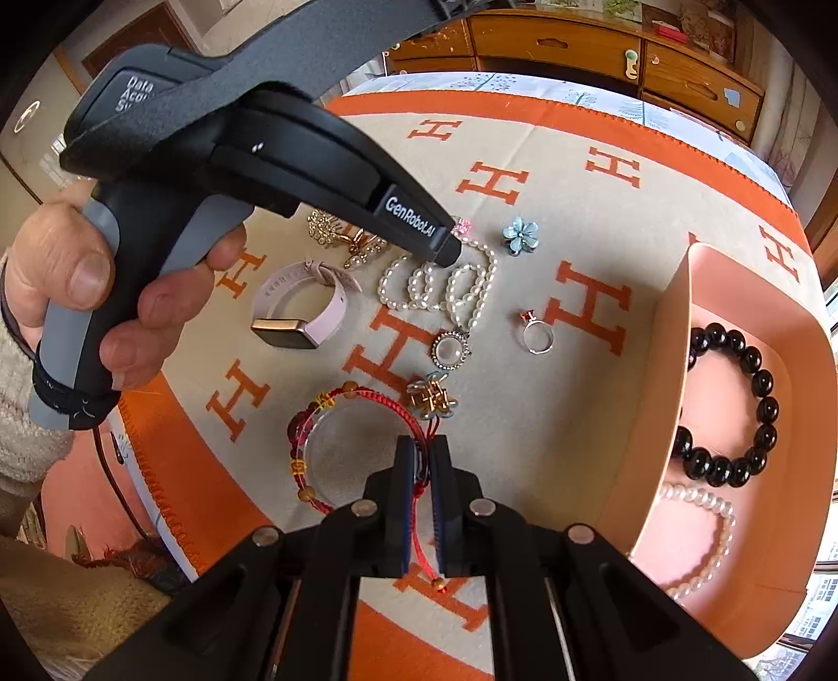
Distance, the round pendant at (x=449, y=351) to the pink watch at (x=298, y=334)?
83 millimetres
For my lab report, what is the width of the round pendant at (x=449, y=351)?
19 millimetres
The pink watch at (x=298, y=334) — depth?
168 millimetres
